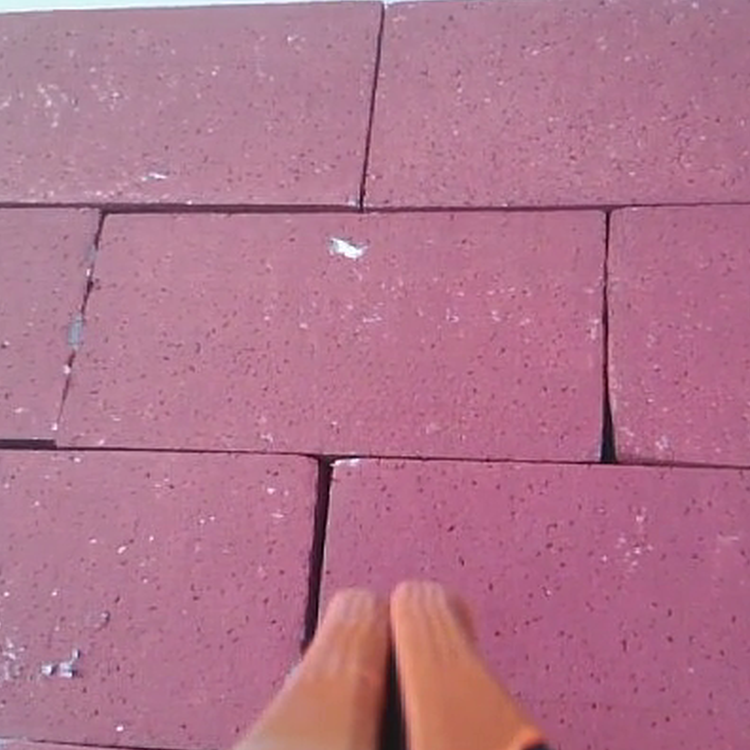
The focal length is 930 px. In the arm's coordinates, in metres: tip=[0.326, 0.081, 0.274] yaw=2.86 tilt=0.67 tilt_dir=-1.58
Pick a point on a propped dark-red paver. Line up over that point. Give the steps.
Propped dark-red paver: pixel (711, 633)
Where the gripper would land: (517, 677)
Offset right in the picture ≈ 0.072 m
Offset up in the picture ≈ 0.017 m
Picture right, in the arm's axes = (cos(yaw), sin(yaw)) = (cos(2.86), sin(2.86)) = (-0.961, 0.278)
Picture up, in the arm's axes = (-sin(yaw), cos(yaw)) = (-0.278, -0.961)
Move = offset right × picture right + offset up × picture up = 0.072 × (-0.961, 0.278) + 0.017 × (-0.278, -0.961) = (-0.074, 0.004) m
Target = tip + move = (0.326, 0.081) + (-0.074, 0.004) = (0.252, 0.085) m
Distance to move = √((-0.074)² + 0.004²) = 0.074 m
Lined up to begin with (within 0.02 m)? 0.074 ≥ 0.02, so no
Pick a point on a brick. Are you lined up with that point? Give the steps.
Brick: pixel (618, 99)
Where the gripper would land: (517, 677)
Offset right in the picture ≈ 0.051 m
Offset up in the picture ≈ 0.257 m
Picture right, in the arm's axes = (cos(yaw), sin(yaw)) = (cos(2.86), sin(2.86)) = (-0.961, 0.278)
Picture up, in the arm's axes = (-sin(yaw), cos(yaw)) = (-0.278, -0.961)
Move = offset right × picture right + offset up × picture up = 0.051 × (-0.961, 0.278) + 0.257 × (-0.278, -0.961) = (-0.120, -0.233) m
Target = tip + move = (0.326, 0.081) + (-0.120, -0.233) = (0.206, -0.152) m
Distance to move = √((-0.120)² + (-0.233)²) = 0.262 m
Lined up (within 0.02 m)? 0.262 ≥ 0.02, so no
